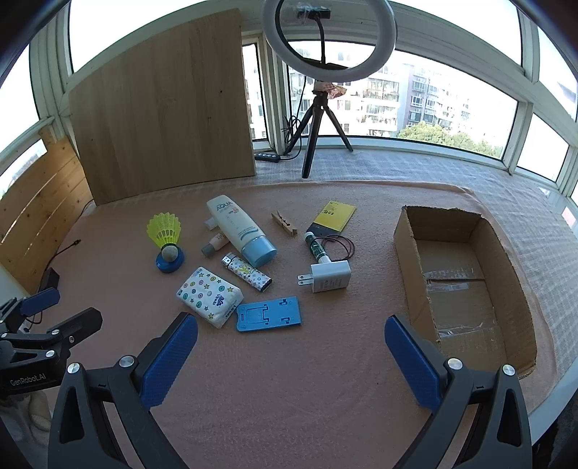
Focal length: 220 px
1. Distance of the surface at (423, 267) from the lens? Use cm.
about 28.6 cm
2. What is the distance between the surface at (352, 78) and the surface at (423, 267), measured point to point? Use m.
about 0.359 m
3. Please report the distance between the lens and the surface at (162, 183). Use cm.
about 48.7 cm
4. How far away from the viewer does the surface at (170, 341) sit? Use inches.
about 3.1 in
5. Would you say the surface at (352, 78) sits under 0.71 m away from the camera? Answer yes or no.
yes
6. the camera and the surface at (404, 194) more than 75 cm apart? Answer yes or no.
no
